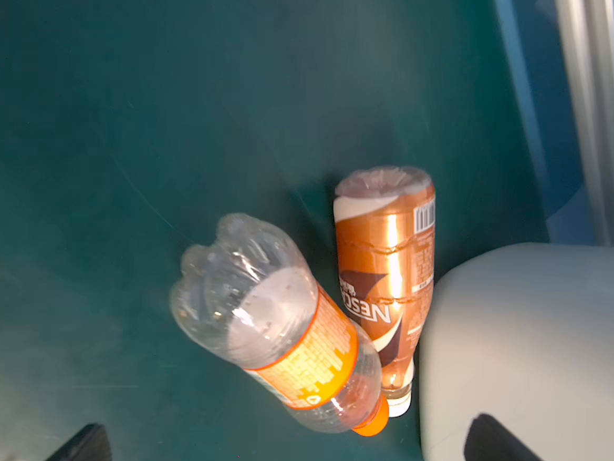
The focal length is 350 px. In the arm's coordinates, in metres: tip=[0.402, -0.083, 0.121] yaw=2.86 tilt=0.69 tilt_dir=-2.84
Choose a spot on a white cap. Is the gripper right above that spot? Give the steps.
White cap: at (397, 404)
Where the gripper would land: (160, 313)
Gap right in the picture ≈ 0.148 m
Gap up in the picture ≈ -0.078 m
Picture right, in the arm's axes = (cos(yaw), sin(yaw)) = (cos(2.86), sin(2.86)) = (-0.961, 0.278)
Picture up, in the arm's axes = (-sin(yaw), cos(yaw)) = (-0.278, -0.961)
Move = gap right * picture right + gap up * picture up = 0.148 * (-0.961, 0.278) + (-0.078) * (-0.278, -0.961) = (-0.121, 0.116) m
Target = tip + move = (0.402, -0.083) + (-0.121, 0.116) = (0.281, 0.033) m
Length of the move = sqrt((-0.121)^2 + 0.116^2) = 0.168 m
Lined up (within 0.02 m)? 0.168 >= 0.02, so no
